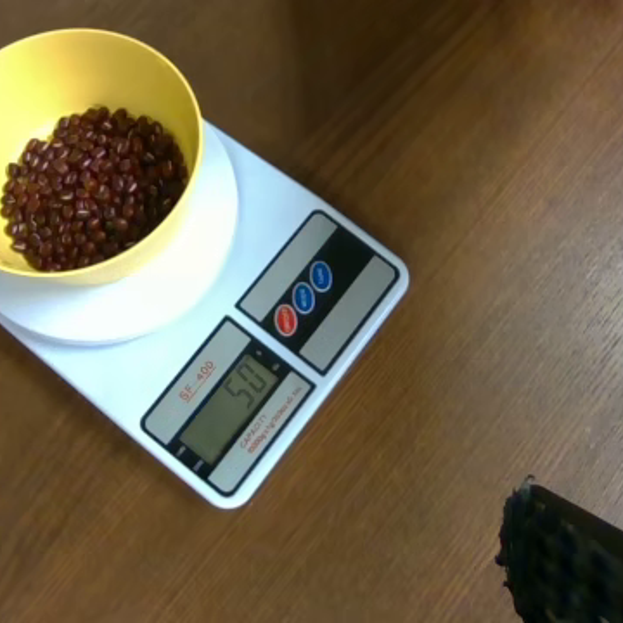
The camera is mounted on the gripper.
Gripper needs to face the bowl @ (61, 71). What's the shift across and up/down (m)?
0.091 metres to the left / 0.058 metres up

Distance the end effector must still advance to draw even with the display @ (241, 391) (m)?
0.157 metres

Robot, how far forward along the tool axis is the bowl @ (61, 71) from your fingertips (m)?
0.219 metres

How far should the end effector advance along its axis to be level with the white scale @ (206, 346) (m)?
0.168 metres

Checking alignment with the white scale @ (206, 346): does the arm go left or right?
left

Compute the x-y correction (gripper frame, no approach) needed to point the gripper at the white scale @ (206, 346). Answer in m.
0.022 metres to the left / 0.063 metres down

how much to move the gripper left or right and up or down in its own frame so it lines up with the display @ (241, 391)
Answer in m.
0.005 metres to the left / 0.082 metres down

